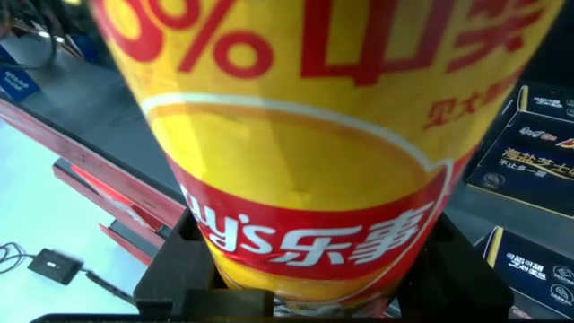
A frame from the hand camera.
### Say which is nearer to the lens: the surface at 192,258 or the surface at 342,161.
That's the surface at 342,161.

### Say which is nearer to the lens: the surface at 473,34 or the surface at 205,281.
That's the surface at 473,34.

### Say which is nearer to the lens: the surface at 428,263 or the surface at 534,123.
That's the surface at 428,263.

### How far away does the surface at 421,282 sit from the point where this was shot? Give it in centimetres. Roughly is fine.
Approximately 8 centimeters.

